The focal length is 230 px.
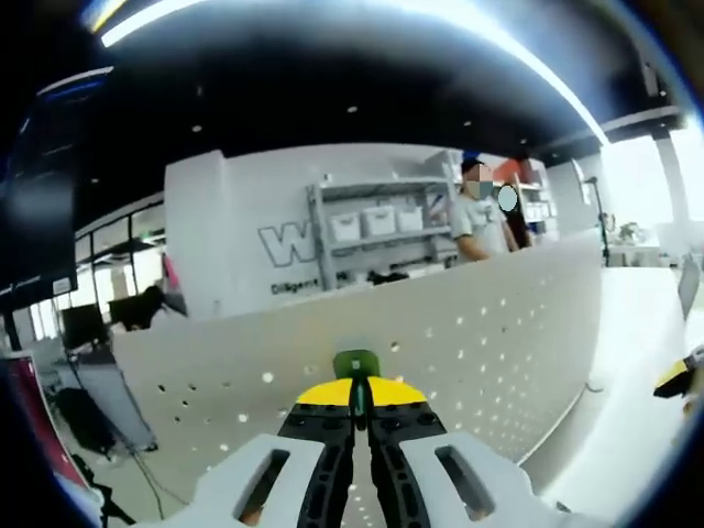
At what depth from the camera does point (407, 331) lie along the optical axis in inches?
5.44

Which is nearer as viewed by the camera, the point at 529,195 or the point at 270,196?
the point at 270,196

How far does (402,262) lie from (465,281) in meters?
2.61

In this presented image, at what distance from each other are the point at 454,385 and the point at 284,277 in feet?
8.10

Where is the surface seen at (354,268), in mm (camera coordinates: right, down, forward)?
(-20, 6, 2572)

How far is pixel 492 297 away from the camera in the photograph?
160 mm

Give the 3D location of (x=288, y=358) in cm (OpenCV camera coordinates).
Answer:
(-3.7, 4.9, 11.8)

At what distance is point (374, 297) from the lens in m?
0.13

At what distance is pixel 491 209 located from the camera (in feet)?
4.83

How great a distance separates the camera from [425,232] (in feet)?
7.71

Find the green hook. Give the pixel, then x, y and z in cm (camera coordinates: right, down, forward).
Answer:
(355,364), at (0.0, 5.0, 11.4)

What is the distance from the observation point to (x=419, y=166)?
2.86m

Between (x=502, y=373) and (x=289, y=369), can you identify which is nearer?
(x=289, y=369)

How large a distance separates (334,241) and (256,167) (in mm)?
1347

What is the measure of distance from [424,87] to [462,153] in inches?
62.09

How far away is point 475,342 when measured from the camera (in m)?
0.16

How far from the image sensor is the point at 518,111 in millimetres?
2091
